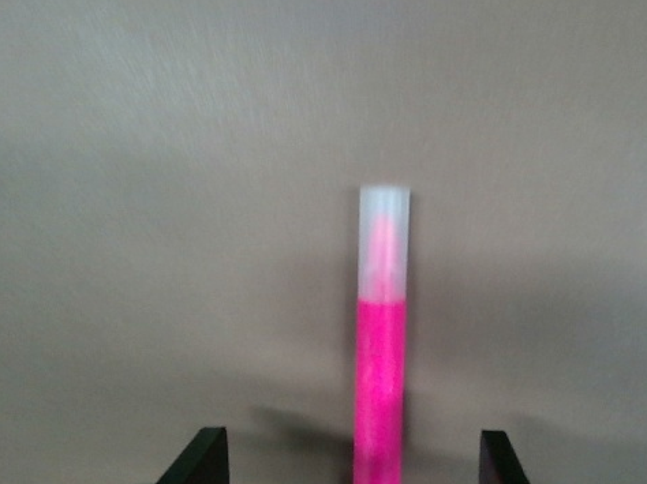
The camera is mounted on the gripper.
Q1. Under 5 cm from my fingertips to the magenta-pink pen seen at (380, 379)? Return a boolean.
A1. True

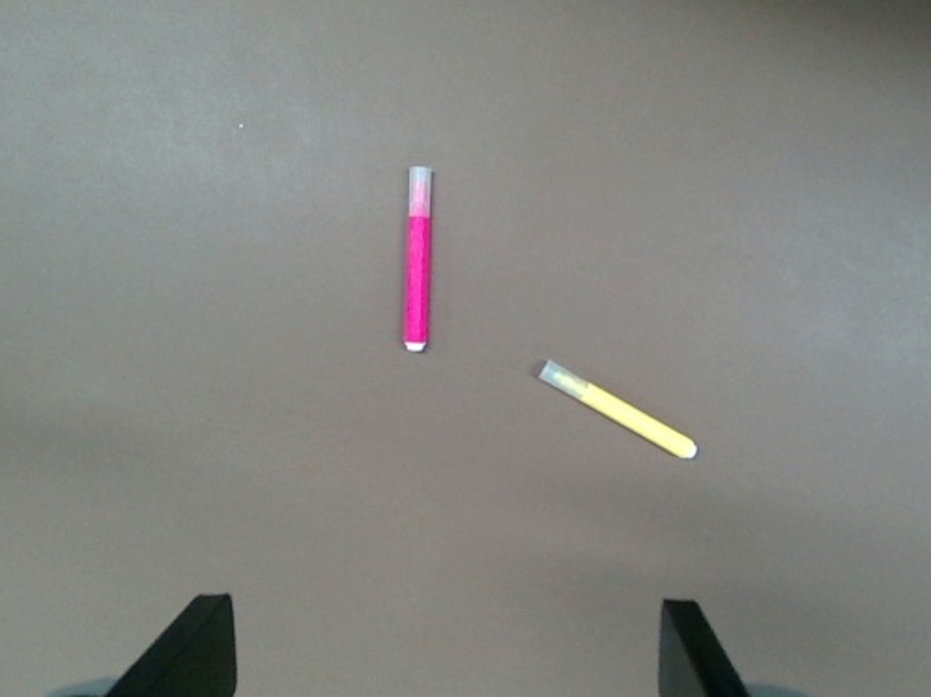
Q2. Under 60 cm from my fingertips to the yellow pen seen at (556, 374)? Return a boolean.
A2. True

